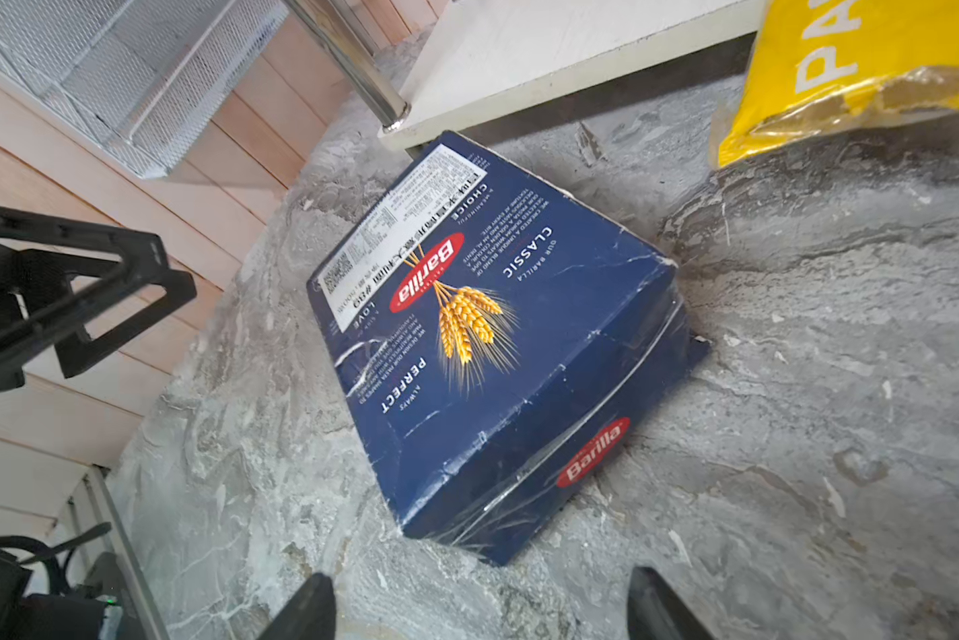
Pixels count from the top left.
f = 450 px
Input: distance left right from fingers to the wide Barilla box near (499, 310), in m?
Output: 0.013 m to the right
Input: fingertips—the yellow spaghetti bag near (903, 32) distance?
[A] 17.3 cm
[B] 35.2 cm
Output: [A]
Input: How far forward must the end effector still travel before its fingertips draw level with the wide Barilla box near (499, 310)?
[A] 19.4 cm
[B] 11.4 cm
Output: [B]
